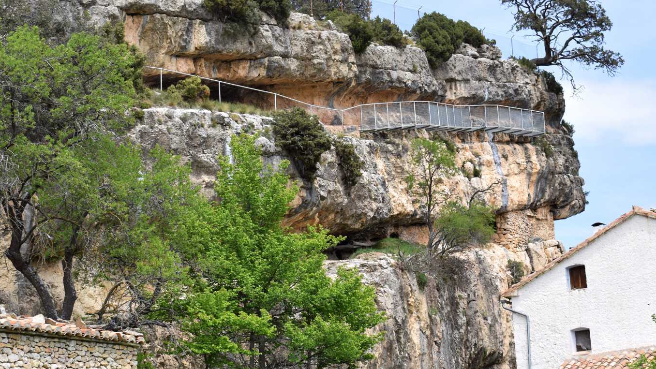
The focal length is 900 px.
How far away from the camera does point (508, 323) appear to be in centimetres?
4138

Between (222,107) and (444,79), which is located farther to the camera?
(444,79)

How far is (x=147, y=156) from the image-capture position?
30259 millimetres

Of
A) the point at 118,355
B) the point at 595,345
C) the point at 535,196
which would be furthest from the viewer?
the point at 535,196

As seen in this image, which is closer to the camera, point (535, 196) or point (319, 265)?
point (319, 265)

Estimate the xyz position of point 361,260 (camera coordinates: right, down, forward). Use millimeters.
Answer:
(1313, 2989, 35332)

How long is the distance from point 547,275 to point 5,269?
18633mm

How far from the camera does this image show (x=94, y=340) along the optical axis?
68.7ft

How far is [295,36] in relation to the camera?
4257 centimetres

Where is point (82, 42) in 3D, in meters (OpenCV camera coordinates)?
(-7.02, -4.06, 25.82)

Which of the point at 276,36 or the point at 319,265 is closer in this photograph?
the point at 319,265

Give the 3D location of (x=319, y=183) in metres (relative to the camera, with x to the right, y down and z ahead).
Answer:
(-0.35, -0.04, 37.63)

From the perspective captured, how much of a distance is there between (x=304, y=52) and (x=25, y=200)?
21.1 m

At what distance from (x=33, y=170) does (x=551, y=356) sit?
18560mm

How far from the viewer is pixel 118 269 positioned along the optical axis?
990 inches

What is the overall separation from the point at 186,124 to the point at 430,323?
1297 cm

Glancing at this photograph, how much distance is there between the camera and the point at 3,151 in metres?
23.4

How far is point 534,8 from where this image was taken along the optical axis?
181 feet

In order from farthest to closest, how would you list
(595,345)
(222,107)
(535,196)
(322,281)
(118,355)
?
(535,196) > (222,107) > (595,345) > (322,281) > (118,355)

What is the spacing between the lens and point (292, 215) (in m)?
37.0

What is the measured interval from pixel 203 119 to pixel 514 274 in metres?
18.2

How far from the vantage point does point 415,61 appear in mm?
47557

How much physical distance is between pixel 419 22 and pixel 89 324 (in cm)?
3129
